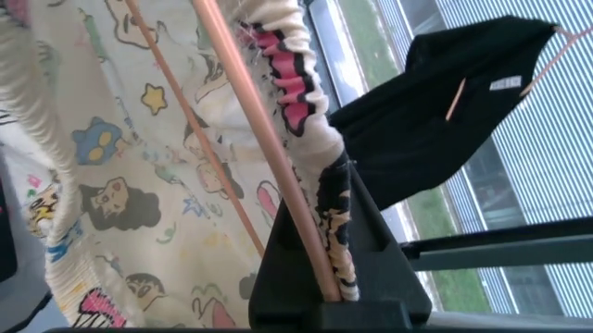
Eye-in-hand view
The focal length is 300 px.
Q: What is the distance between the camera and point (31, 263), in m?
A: 0.65 m
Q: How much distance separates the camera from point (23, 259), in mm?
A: 645 mm
